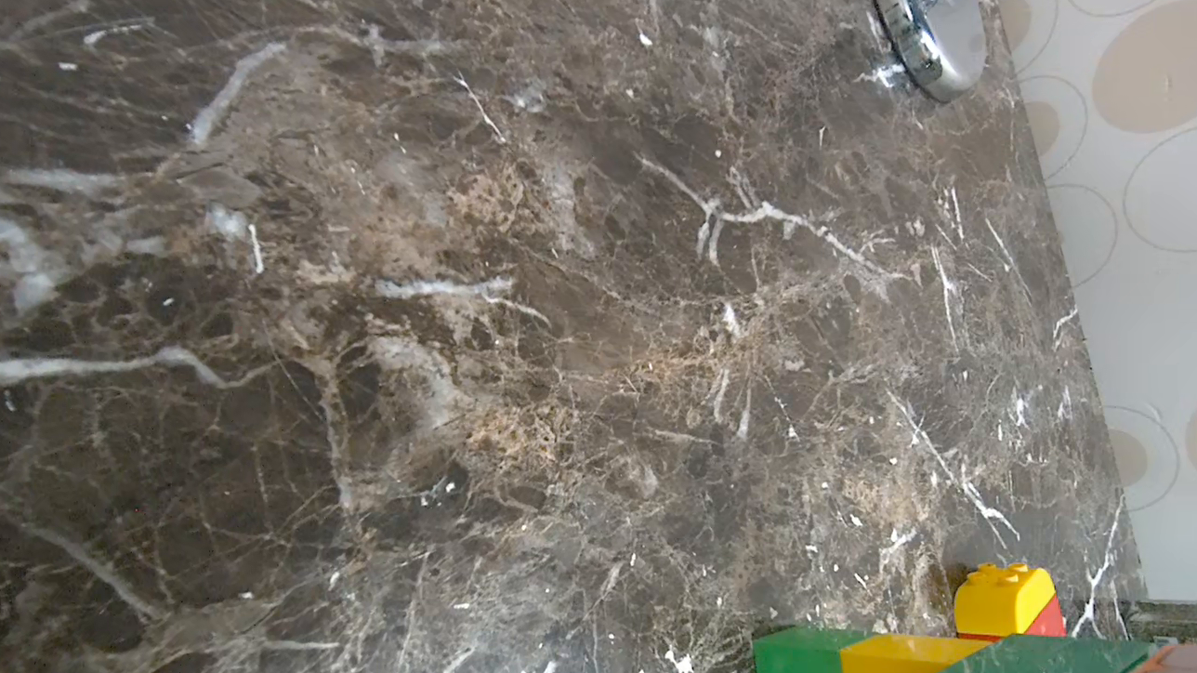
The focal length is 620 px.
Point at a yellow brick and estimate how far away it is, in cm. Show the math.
Position in the image: (1003, 595)
Opposite edges: (955, 600), (1049, 600)
Apparent size = 1049 - 955 = 94 px
Real size ≈ 5.0 cm
Distance from the camera = focal length × real size / apparent size = 620 × 5.0 / 94 = 33.0 cm
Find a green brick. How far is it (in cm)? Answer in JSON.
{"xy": [798, 653], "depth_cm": 23.5}
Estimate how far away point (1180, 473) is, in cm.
61.0
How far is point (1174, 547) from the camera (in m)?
0.619
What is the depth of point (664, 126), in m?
0.275
